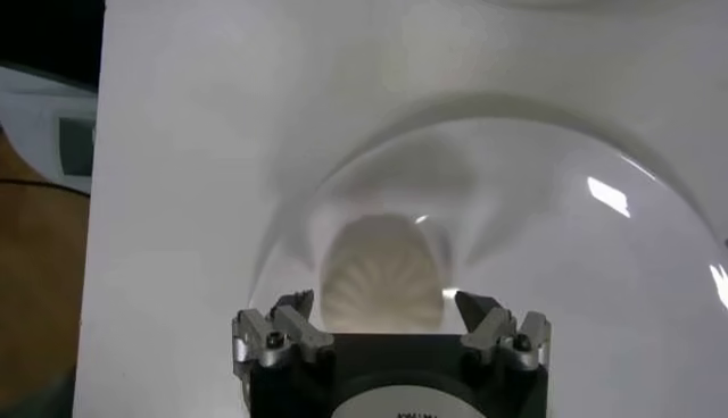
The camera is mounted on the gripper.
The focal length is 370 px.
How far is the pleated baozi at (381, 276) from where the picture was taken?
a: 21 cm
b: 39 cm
a
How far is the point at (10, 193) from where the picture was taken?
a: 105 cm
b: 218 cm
a
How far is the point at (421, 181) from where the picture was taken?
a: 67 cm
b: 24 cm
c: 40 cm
b
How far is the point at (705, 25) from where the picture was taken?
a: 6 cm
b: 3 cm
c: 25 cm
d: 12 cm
c
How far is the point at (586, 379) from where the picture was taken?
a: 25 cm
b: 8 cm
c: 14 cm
a
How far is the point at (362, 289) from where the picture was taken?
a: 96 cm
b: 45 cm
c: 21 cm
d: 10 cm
c
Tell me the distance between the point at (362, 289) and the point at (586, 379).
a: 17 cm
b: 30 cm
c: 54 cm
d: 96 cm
a
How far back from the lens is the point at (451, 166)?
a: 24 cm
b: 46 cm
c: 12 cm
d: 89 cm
a
